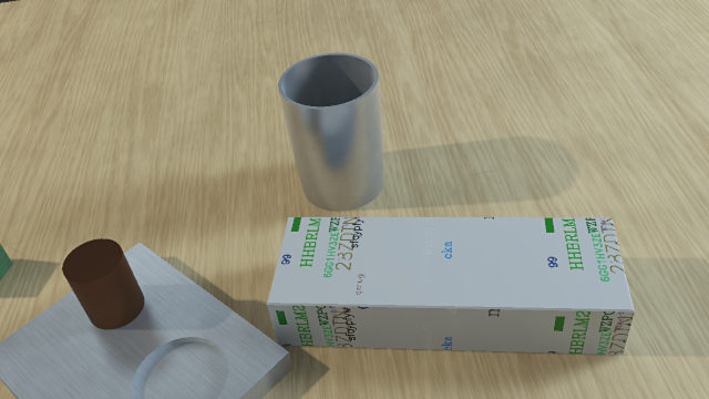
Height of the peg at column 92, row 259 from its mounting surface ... 1.5 inches
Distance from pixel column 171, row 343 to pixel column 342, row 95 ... 7.2 inches
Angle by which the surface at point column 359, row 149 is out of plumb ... 1°
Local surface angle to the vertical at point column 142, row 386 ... 89°
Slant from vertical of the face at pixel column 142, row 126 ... 90°
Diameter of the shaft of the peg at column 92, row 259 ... 1.2 inches
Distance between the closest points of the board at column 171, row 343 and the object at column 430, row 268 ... 0.2 inches
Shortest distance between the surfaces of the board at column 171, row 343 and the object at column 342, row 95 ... 3.7 inches
